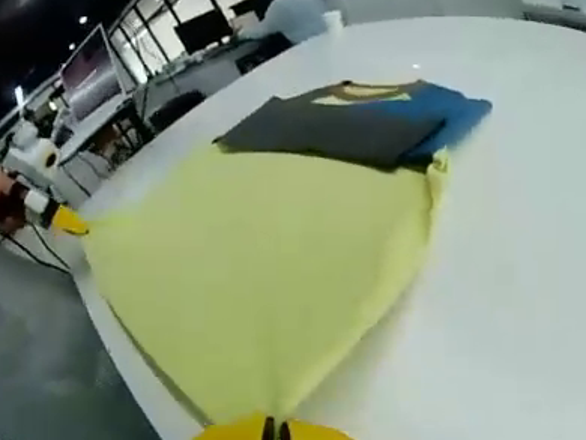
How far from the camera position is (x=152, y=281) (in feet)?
0.850

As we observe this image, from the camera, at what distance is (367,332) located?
0.164 meters

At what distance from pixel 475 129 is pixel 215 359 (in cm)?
30.7

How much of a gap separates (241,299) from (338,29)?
3.434ft

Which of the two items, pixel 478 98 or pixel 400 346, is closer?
pixel 400 346

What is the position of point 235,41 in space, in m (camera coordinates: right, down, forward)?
(-0.438, -1.501, 2.306)

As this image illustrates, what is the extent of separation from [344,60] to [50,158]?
22.77 inches

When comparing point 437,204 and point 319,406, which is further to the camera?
point 437,204

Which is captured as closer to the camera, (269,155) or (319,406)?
(319,406)

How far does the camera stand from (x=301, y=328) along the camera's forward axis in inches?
6.79

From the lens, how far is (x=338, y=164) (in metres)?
0.299

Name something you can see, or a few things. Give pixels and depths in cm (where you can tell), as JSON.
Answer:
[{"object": "yellow garment", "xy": [253, 272], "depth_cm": 22.3}, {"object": "grey mesh chair", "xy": [12, 407]}]

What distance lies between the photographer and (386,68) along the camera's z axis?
49.3cm

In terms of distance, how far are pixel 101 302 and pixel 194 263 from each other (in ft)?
0.470

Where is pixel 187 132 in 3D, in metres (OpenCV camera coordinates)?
(-0.218, -0.191, 0.631)

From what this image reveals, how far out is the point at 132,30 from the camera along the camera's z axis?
4823 mm

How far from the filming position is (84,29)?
4301mm

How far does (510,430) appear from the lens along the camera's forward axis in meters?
0.095
